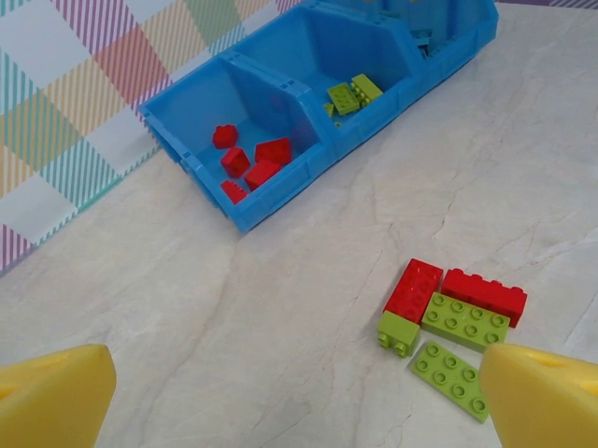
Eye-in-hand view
**Question:** Relative to where the blue tray at (264,86) is, is the lime green brick at (397,333) farther from the lens or closer to it?
**Answer:** Closer.

**Question:** Is the lime green lego at (474,327) too wide for the robot's fingers, which open to 0.5 inches? (yes/no)
**Answer:** Yes.

**Question:** The red lego at (407,302) needs to end up where the blue tray at (264,86) is; how far left/right, up/down and forward/back should it go by the camera's axes?
**Answer:** 5.5 inches to the left, 9.7 inches up, 5.3 inches forward.

**Question:** To bring the lime green lego at (474,327) to the blue tray at (264,86), should the robot move it toward the left or the right side of the image?
**Answer:** Left.

**Question:** In the camera's frame, what displacement brings the lime green brick at (397,333) to where the lime green lego at (474,327) is? Give left/right, up/down and forward/back.
**Answer:** 2.5 inches to the right, 0.3 inches up, 0.2 inches back.

**Question:** Does the lime green brick at (397,333) come in wider than 2 inches? (yes/no)
**Answer:** No.

